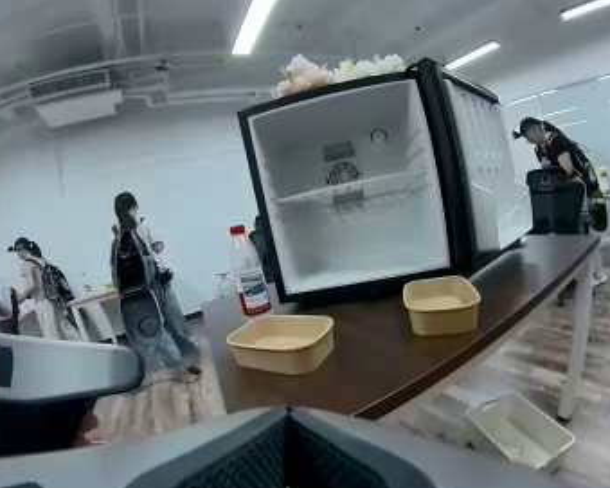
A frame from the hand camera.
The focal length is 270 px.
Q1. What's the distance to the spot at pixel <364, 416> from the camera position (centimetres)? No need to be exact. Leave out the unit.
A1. 25

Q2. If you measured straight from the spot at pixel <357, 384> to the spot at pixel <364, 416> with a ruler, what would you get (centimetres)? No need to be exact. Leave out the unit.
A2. 5

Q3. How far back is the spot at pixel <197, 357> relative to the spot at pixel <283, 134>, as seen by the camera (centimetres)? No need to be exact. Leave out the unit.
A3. 153

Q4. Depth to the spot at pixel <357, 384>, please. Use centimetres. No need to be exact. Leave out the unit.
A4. 30

